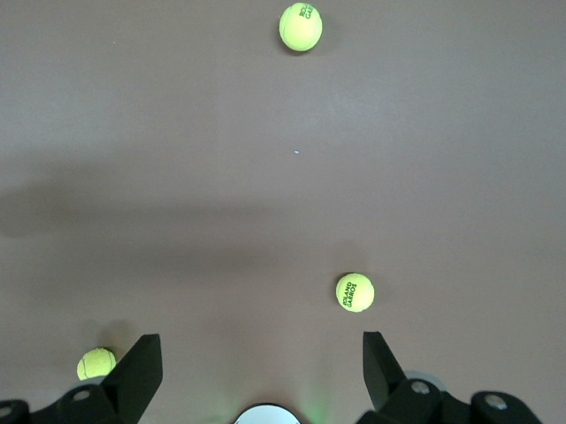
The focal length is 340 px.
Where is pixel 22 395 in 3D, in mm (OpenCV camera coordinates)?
(-556, 386, 720)

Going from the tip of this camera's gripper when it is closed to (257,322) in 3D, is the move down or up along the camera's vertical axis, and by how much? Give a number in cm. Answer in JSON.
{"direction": "down", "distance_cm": 15.7}

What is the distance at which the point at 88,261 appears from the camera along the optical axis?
2.164 feet

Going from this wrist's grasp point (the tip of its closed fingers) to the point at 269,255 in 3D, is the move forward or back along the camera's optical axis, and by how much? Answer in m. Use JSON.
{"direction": "forward", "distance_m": 0.487}

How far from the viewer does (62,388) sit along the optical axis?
0.72m

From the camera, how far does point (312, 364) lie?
2.275ft

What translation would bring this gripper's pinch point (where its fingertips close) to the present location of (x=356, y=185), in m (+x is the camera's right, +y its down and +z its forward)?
(0.141, -0.111, 0.458)

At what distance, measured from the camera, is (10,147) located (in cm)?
62.0

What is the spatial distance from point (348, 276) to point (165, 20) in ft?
1.79

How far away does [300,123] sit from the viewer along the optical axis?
1.980ft

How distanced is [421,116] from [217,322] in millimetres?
546

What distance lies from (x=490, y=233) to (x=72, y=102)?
797 millimetres

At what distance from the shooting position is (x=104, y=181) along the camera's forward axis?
2.065ft

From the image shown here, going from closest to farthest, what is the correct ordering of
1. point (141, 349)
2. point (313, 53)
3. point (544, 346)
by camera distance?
1. point (141, 349)
2. point (313, 53)
3. point (544, 346)

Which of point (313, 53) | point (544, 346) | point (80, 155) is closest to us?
point (313, 53)

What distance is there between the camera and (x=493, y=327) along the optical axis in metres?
0.67

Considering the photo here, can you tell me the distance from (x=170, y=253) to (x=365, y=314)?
15.67 inches

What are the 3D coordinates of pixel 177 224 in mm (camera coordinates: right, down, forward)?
(-202, 21, 643)

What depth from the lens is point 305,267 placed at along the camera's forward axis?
65.4 cm

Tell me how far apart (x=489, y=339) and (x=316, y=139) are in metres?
0.53

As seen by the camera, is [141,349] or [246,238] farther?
[246,238]

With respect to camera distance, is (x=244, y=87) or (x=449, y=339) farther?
(x=449, y=339)

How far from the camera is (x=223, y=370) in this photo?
70.0cm

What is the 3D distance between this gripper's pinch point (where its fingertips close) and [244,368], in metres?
0.60

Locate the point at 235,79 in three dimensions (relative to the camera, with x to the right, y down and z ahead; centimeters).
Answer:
(-8.6, -23.2, 59.1)

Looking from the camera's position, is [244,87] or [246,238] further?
[246,238]

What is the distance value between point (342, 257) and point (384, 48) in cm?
37.6
